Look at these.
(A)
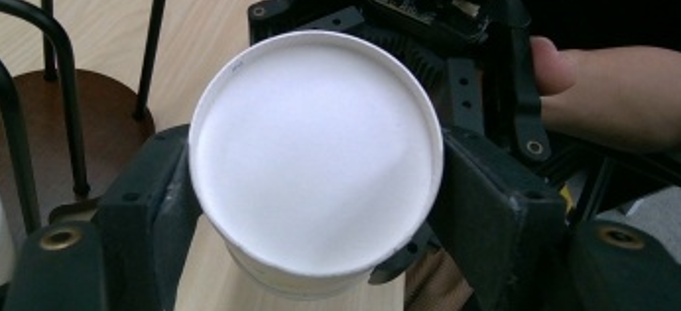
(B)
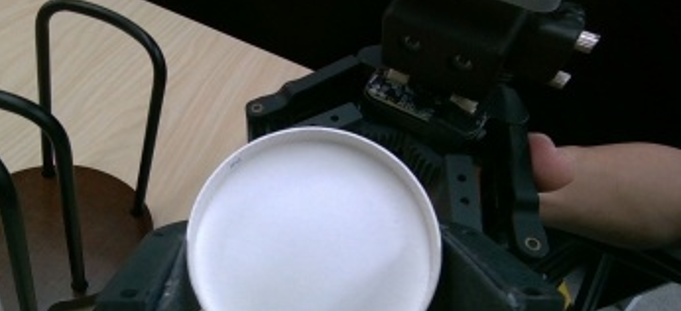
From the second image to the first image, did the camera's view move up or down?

Down

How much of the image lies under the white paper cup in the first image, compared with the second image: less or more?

More

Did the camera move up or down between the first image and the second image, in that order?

Up

